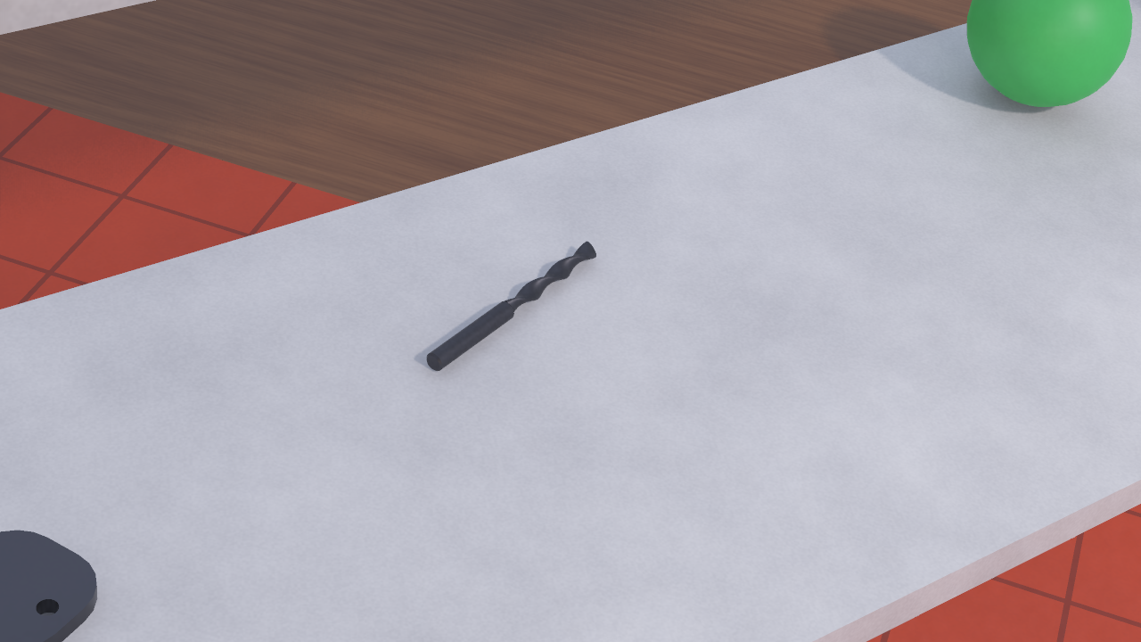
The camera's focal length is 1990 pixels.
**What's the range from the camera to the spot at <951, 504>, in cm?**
41.0 centimetres

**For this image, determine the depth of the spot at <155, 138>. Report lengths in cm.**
49.1 centimetres

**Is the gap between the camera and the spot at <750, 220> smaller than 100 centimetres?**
yep

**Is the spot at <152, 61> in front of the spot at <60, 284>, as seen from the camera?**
nope

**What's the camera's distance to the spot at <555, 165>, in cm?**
48.7 centimetres

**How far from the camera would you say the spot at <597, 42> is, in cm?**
55.3 centimetres

